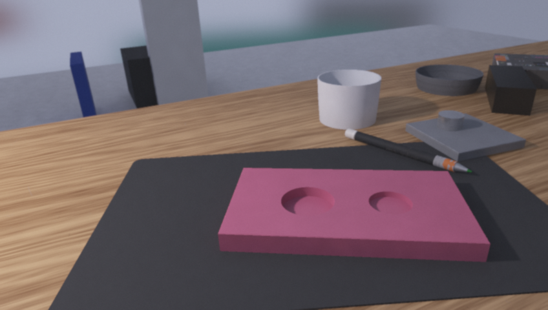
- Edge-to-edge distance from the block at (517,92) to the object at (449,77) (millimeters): 6 millimeters
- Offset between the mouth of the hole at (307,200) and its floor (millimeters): 8 millimeters
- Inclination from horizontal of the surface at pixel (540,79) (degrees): 90°
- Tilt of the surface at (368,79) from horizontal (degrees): 88°
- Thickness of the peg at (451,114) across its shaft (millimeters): 24 millimeters
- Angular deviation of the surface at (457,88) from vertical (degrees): 12°
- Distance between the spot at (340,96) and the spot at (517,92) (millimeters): 203 millimeters
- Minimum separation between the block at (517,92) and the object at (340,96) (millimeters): 133 millimeters
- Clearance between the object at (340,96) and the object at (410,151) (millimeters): 20 millimeters
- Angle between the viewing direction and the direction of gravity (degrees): 64°
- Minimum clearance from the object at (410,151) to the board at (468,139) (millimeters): 15 millimeters
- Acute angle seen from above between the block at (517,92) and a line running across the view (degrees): 69°
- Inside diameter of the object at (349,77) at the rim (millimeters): 67 millimeters
